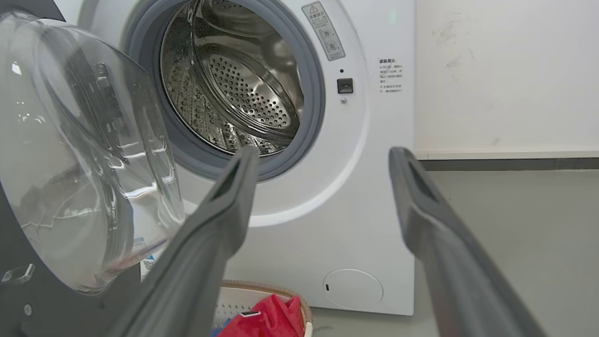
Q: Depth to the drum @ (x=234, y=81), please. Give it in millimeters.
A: 909
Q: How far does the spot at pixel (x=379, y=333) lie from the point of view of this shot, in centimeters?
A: 67.3
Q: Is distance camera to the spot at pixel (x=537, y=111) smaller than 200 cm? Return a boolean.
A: true
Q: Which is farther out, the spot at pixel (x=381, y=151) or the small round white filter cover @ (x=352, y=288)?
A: small round white filter cover @ (x=352, y=288)
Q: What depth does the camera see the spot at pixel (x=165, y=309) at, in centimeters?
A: 7.2
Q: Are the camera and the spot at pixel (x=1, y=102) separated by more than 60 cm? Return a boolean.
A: false
